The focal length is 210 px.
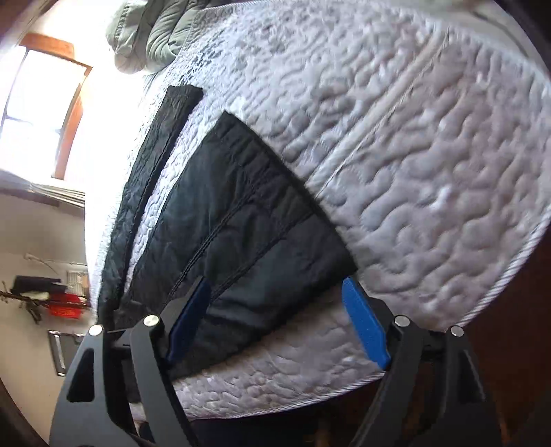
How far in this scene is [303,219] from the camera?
15.0 cm

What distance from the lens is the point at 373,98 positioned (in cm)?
14.2

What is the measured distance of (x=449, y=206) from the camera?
0.351ft

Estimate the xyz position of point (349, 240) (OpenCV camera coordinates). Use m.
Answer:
(0.053, 0.011, 0.146)

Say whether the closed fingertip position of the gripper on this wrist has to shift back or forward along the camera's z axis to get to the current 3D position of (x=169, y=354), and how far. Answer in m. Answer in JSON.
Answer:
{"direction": "back", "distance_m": 0.072}

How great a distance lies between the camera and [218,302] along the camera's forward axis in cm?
19.0

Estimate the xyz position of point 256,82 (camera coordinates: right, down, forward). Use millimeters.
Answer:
(-25, -173, 214)

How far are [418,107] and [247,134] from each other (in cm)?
15.9

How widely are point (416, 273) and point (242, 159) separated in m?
0.171

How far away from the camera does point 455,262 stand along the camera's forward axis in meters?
0.103

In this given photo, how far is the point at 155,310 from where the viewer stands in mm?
263

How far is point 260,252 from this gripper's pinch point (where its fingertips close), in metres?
0.042

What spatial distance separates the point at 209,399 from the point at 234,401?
50 mm

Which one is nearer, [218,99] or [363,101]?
[363,101]

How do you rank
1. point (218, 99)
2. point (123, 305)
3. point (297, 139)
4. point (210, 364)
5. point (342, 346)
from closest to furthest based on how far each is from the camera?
point (342, 346)
point (297, 139)
point (210, 364)
point (218, 99)
point (123, 305)

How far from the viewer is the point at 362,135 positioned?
14.7cm

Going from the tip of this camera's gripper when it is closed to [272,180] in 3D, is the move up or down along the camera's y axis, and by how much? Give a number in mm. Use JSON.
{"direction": "up", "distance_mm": 72}

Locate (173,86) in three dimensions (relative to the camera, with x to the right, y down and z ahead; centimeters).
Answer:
(-24.1, -32.2, 36.8)

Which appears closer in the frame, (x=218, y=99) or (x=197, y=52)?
(x=218, y=99)

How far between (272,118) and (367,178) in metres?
0.112

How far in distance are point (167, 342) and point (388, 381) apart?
75 millimetres

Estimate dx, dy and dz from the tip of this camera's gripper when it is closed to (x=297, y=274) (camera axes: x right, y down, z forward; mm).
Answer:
(14, 0, 23)

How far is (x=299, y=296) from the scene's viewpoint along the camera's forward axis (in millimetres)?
154

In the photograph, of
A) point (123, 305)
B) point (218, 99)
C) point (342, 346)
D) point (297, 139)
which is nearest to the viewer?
point (342, 346)

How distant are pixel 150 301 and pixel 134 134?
23.44 inches

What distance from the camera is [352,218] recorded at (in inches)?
5.80

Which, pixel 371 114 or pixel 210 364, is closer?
pixel 371 114
